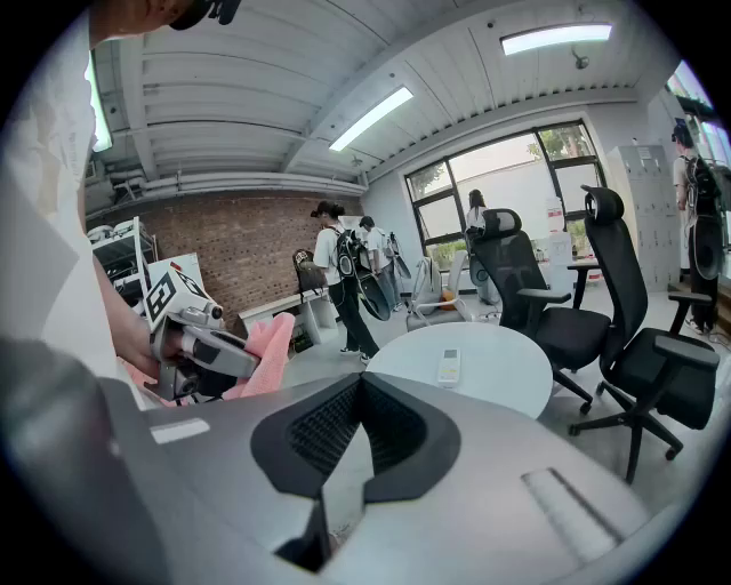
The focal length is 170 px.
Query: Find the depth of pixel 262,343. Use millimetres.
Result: Pixel 262,343 sits about 165 millimetres away.
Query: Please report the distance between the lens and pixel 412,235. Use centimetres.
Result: Estimated at 329.3 centimetres.
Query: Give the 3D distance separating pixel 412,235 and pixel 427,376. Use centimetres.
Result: They're about 328.4 centimetres apart.
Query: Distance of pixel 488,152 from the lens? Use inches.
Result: I'd estimate 81.9 inches.
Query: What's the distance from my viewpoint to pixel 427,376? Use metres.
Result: Maybe 0.382 metres.
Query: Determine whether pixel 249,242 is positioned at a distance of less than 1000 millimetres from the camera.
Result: no
